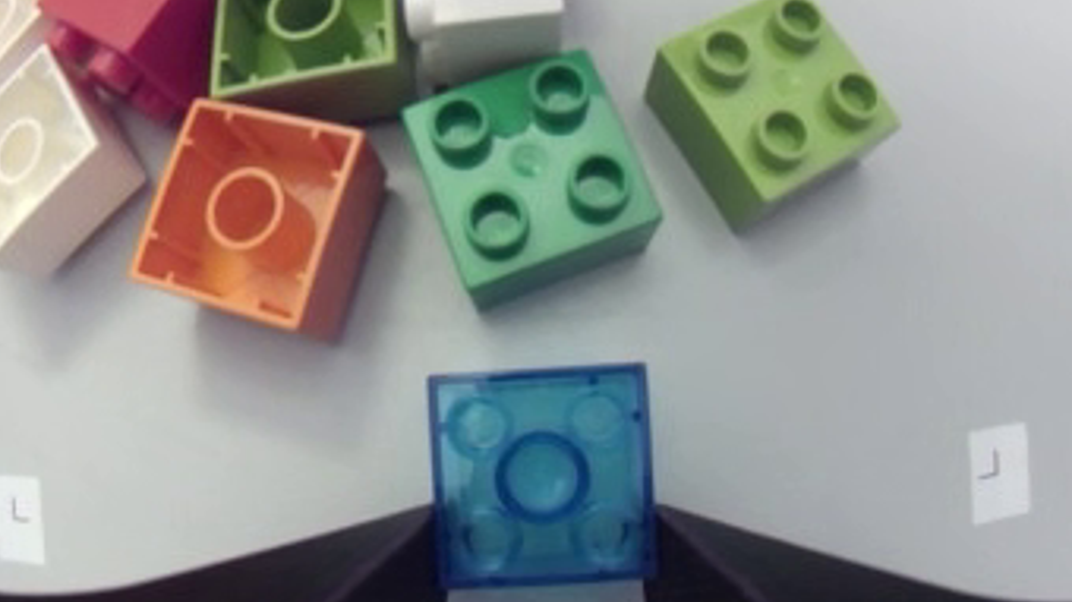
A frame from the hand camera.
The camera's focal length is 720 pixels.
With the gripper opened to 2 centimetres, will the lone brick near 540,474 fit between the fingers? no
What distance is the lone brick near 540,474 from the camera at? about 99 millimetres
